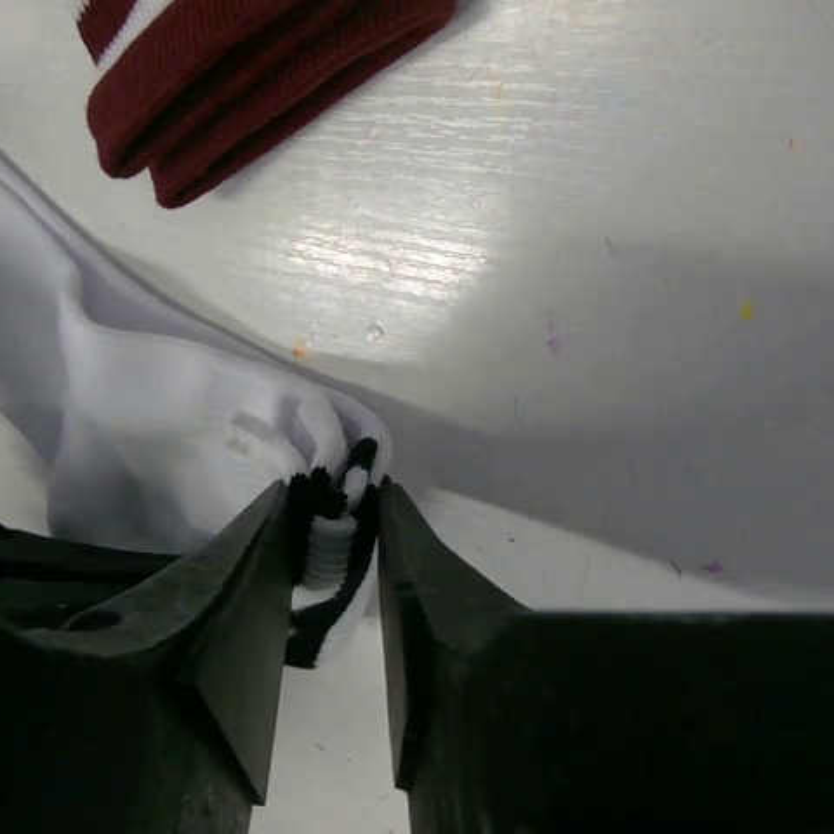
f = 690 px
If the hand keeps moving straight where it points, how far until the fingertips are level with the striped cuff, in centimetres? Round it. 3 cm
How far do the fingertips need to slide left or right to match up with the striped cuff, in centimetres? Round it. left: 2 cm
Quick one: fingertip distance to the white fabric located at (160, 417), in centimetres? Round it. 5 cm
